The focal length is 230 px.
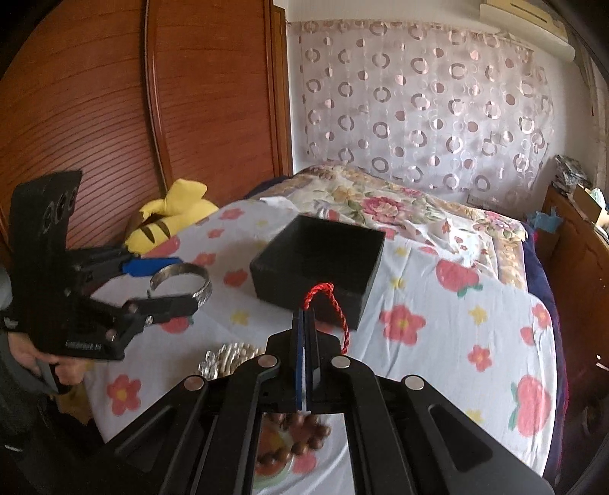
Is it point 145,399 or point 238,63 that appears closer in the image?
point 145,399

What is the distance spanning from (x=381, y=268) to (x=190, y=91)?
0.96 metres

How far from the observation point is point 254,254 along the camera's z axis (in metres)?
0.36

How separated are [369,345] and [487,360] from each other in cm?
14.9

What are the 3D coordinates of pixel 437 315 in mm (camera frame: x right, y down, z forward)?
(165, 72, 248)

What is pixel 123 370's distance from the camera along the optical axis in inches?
7.60

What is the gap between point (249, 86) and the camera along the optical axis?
0.93 m

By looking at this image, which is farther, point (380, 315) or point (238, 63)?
point (238, 63)

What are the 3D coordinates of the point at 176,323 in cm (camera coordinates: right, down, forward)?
(-16.0, 8.3, 25.6)

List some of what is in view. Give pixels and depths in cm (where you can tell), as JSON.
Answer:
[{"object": "wooden wardrobe", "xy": [114, 114]}, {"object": "box", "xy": [320, 263], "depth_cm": 33.6}, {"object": "red braided cord", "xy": [326, 288]}]

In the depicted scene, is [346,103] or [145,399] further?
[346,103]

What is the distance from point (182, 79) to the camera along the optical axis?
63.1 cm

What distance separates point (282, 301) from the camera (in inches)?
10.20

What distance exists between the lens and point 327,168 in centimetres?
133.3

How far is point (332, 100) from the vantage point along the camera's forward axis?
175.2 centimetres

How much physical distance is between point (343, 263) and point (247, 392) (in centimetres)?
27.8

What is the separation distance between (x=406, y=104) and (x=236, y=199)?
153.1 centimetres

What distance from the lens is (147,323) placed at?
12.4 cm
